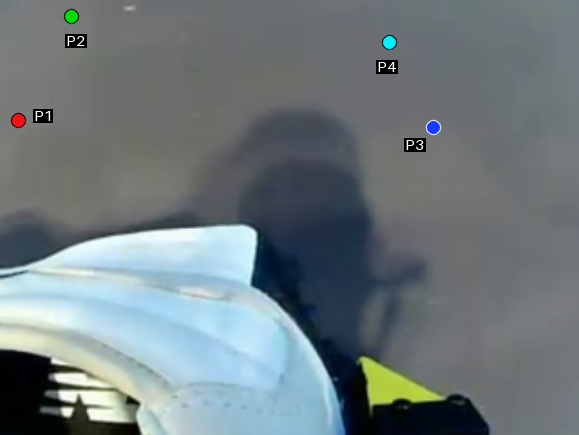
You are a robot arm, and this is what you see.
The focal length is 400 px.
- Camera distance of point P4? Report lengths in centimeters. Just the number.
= 21.5
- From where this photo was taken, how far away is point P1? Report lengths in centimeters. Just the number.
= 22.0
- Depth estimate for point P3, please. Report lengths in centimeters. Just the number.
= 21.5
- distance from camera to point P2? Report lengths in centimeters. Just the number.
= 22.0
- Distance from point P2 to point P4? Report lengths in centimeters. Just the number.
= 21.2
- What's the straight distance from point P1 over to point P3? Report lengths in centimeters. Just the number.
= 26.7
